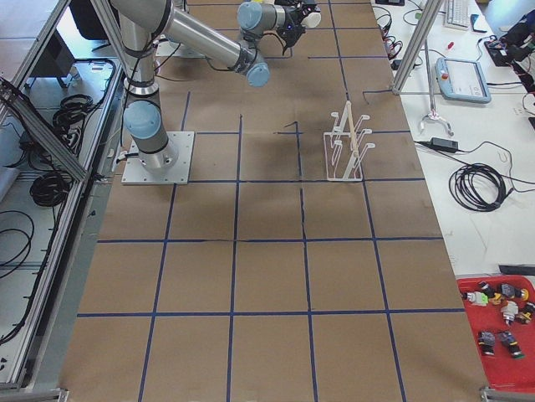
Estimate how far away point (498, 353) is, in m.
0.940
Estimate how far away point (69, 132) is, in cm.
212.3
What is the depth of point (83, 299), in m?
0.968
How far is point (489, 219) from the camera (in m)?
1.167
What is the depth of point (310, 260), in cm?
102.5
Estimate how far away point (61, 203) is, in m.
1.875
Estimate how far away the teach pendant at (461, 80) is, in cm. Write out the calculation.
Edge pixels: (437, 78), (485, 82)
True size ≈ 22.8 cm
Size in the image = √((485 − 437)² + (82 − 78)²) = 48 px
Focal length ≈ 310 px
Distance from the camera = focal length × true size / size in the image = 310 × 22.8 / 48 = 147.2 cm
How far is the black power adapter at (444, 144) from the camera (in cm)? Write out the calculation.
Edge pixels: (431, 143), (458, 146)
True size ≈ 11.8 cm
Size in the image = √((458 − 431)² + (146 − 143)²) = 27 px
Distance from the camera = focal length × true size / size in the image = 310 × 11.8 / 27 = 135.5 cm
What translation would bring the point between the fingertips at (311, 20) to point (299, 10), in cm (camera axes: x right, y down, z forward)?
-5.3, 1.6, -8.9
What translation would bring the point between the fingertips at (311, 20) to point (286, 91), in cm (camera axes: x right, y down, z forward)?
-7.7, 17.4, 26.8
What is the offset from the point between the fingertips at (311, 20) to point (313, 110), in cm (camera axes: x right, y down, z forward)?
4.1, 27.5, 20.9
